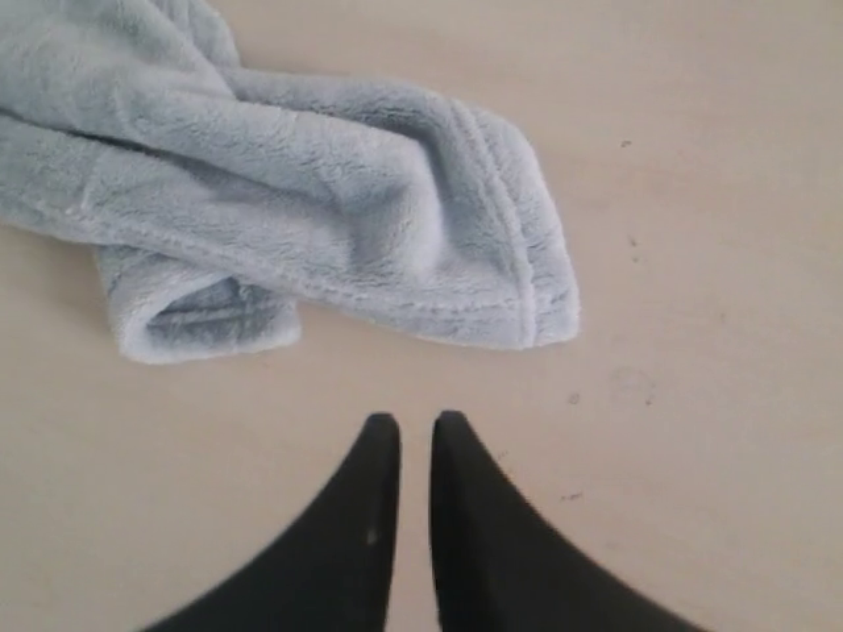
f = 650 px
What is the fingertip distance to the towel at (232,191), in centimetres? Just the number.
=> 16.6
